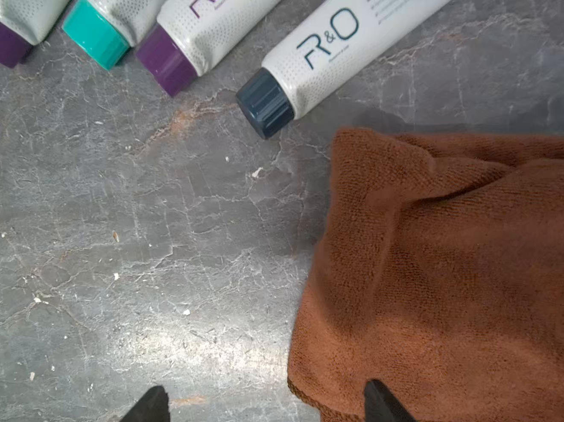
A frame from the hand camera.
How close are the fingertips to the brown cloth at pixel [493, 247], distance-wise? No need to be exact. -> 12 cm
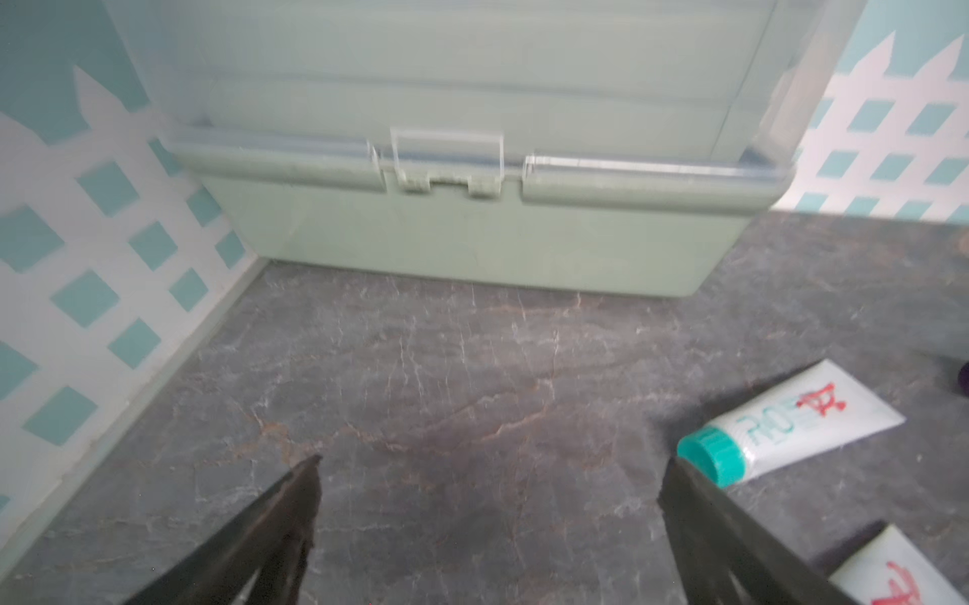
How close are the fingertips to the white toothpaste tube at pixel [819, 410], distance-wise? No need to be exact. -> 22 cm
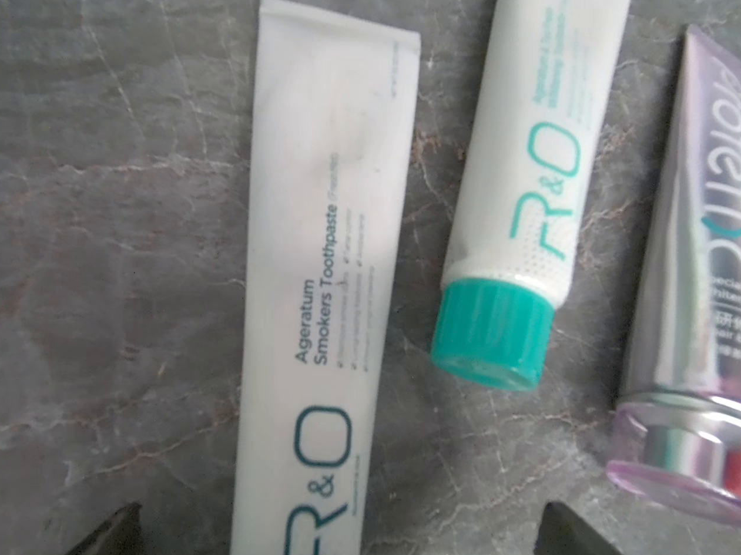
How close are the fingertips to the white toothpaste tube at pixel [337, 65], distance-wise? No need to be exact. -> 12 cm
